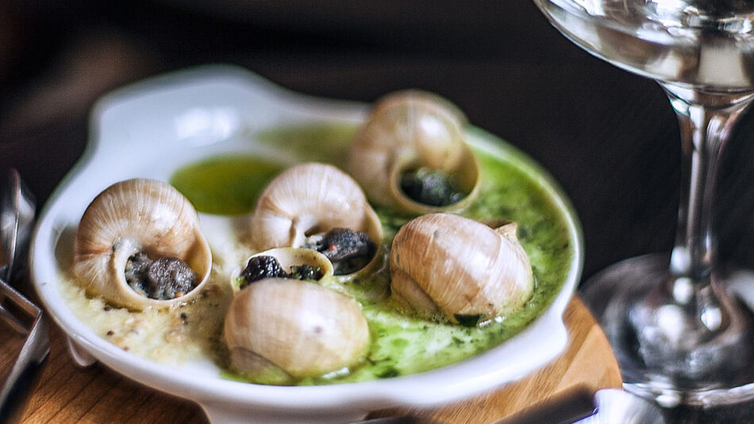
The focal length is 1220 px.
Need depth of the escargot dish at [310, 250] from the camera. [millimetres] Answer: around 324 mm
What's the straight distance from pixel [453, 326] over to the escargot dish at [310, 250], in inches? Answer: around 1.7 in
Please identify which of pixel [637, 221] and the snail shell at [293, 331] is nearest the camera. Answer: the snail shell at [293, 331]
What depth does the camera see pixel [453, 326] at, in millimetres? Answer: around 316 mm
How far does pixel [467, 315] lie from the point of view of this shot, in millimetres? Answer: around 314 mm
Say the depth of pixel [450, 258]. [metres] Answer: around 0.312 m
